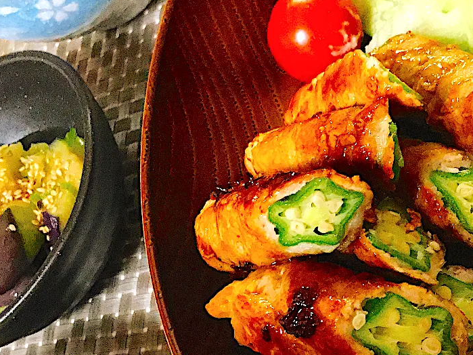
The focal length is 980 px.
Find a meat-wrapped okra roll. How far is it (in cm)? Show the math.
Location: (343, 321)
Edges: (212, 299), (465, 344)
Size in the image = √((465 - 212)² + (344 - 299)²) = 257 px
Real size ≈ 6.4 cm
Distance = focal length · real size / size in the image = 980 · 6.4 / 257 = 24.4 cm
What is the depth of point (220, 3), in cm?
30.8
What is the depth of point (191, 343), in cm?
26.3
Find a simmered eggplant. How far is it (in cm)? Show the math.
Location: (2, 253)
Edges: (2, 212), (4, 292)
Size in the image = √((4 - 2)² + (292 - 212)²) = 80 px
Real size ≈ 2.5 cm
Distance = focal length · real size / size in the image = 980 · 2.5 / 80 = 30.6 cm
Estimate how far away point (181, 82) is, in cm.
29.6
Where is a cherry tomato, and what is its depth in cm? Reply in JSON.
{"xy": [312, 30], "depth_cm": 28.9}
